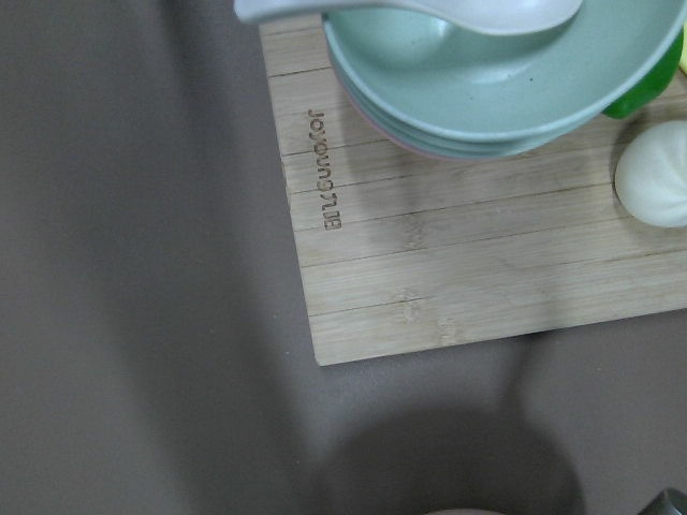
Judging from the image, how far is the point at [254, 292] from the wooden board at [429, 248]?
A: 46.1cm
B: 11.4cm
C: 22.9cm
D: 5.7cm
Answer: B
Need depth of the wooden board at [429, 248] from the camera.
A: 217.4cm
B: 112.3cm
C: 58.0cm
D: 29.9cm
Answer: D
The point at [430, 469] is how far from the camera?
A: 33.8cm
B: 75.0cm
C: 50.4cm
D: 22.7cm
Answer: A
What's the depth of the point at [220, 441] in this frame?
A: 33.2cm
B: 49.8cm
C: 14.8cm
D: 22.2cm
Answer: A
